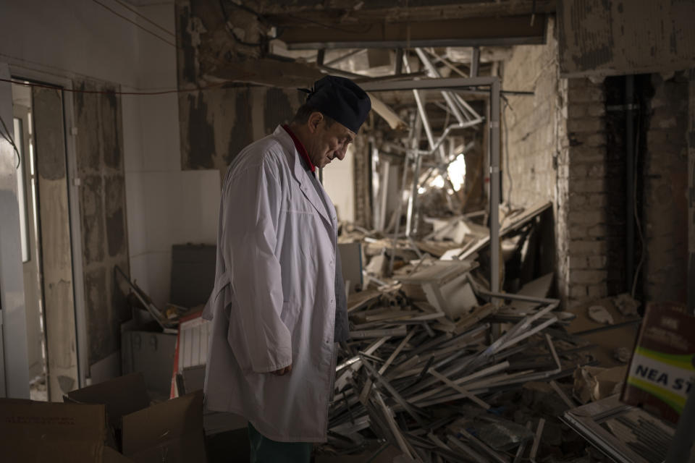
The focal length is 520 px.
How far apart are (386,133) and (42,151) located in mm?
10787

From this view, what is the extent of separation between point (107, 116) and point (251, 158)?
2.53 meters

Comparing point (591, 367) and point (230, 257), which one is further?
point (591, 367)

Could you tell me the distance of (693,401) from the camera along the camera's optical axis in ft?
3.50

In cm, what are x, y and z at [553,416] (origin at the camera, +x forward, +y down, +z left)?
(289, 103, -114)

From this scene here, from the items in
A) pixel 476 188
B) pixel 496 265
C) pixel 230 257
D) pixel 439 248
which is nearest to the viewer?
pixel 230 257

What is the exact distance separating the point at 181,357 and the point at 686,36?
13.0 feet

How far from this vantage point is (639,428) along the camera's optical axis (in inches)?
69.5

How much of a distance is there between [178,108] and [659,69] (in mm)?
3483

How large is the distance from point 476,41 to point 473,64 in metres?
0.32

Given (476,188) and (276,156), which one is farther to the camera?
(476,188)

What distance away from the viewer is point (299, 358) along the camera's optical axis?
1775mm

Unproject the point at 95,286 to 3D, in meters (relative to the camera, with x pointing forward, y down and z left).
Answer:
(3.61, 0.38, 1.75)

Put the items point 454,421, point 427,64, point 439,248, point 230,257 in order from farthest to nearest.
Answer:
point 439,248, point 427,64, point 454,421, point 230,257

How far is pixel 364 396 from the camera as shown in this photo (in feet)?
9.12

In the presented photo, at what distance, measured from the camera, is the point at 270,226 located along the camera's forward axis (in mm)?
1627

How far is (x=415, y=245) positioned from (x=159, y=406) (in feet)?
16.6

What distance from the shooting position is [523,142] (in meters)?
5.63

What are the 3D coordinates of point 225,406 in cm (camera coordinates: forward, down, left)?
(176, 59, 41)

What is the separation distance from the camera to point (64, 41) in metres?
3.24

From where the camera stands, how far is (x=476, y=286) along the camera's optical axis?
4.04m

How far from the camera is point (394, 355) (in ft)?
10.8

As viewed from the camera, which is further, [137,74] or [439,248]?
[439,248]
